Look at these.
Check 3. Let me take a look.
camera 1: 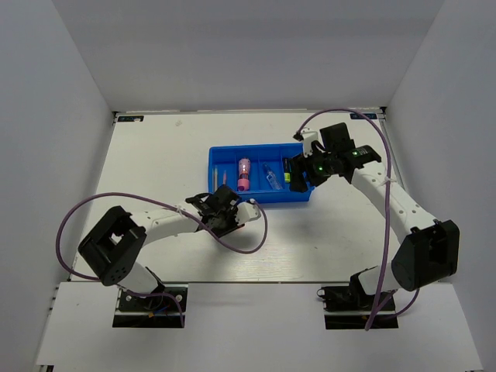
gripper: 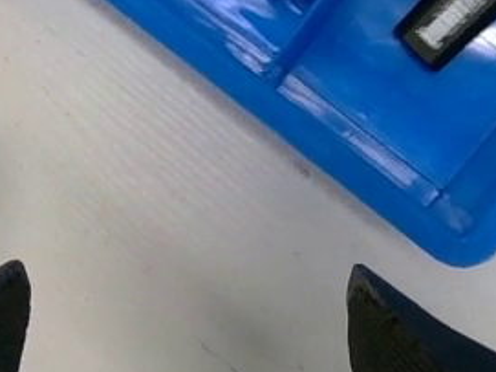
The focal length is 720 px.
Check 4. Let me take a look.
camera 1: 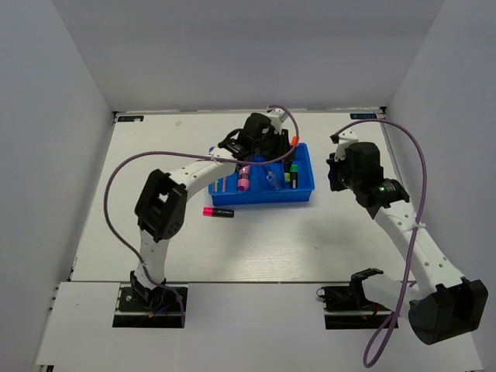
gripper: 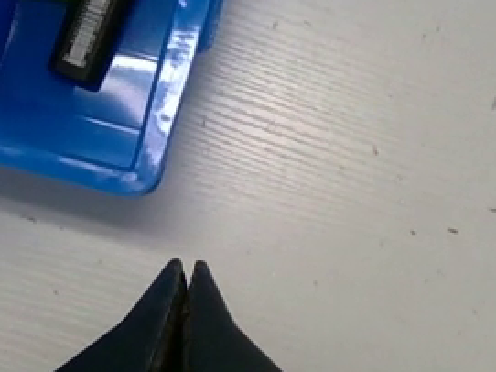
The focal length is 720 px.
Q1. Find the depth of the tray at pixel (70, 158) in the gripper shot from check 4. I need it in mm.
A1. 251

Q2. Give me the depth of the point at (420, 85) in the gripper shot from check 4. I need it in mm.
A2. 343

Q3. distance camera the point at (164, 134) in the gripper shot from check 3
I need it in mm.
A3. 317

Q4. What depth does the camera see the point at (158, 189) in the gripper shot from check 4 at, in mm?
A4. 333

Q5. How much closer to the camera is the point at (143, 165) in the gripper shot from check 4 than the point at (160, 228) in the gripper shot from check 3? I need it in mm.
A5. 72

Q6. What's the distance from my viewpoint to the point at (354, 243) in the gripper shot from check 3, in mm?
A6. 309

